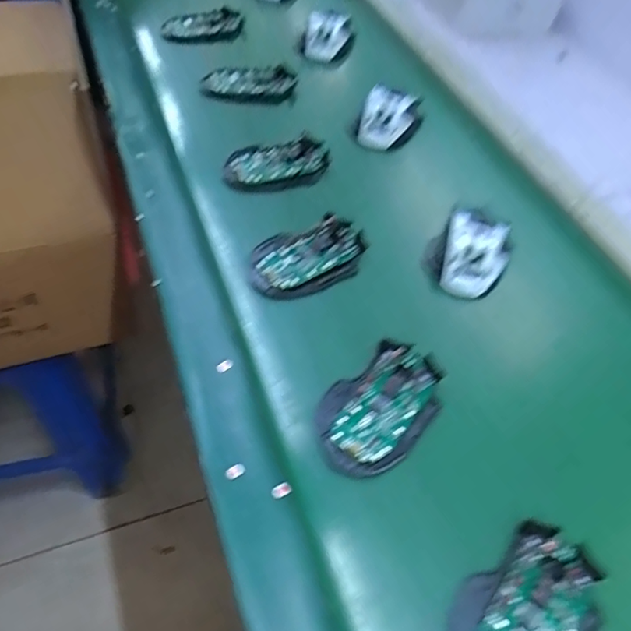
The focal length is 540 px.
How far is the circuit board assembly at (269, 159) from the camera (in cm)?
58.8
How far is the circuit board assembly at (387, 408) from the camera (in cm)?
41.6
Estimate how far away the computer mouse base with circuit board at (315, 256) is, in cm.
50.2
